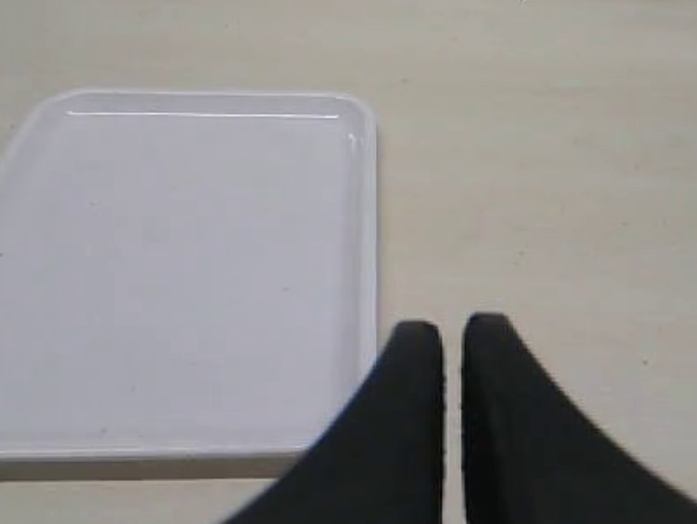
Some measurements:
What depth does the camera see the surface at x=512, y=455 at (cm)?
~8.0 centimeters
Which is the more distant of the surface at x=354, y=408 and the surface at x=356, y=340?
the surface at x=356, y=340
From this vantage point, how far off is the surface at x=240, y=222 (cm)?
~43.0 centimeters
closest to cam between the surface at x=188, y=257 and the surface at x=286, y=438?
the surface at x=286, y=438
If you measured straight from the surface at x=354, y=408 to the surface at x=167, y=11 with a ruler, what would you get (cm)?
~58.8 centimeters
How far is the surface at x=167, y=11 from where the picture was taken (cm)?
~62.8 centimeters
